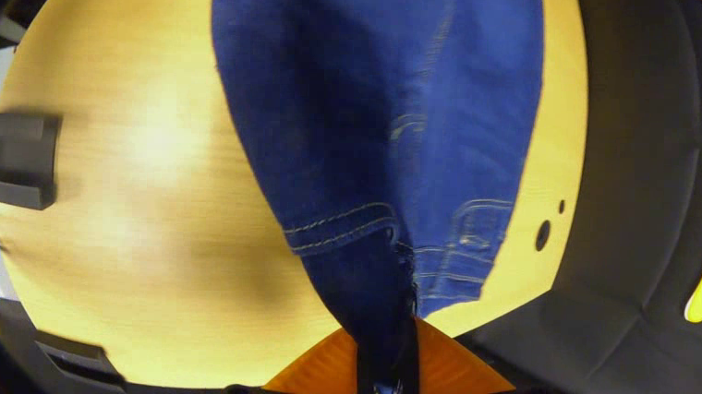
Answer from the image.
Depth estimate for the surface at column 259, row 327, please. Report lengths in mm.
about 191 mm
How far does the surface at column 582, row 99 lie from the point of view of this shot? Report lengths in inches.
about 15.5 in
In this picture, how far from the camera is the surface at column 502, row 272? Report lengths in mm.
about 350 mm
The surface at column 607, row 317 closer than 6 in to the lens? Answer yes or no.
no
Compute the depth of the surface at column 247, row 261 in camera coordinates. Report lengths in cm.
about 17.9 cm
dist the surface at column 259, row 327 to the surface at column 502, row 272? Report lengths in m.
about 0.313 m
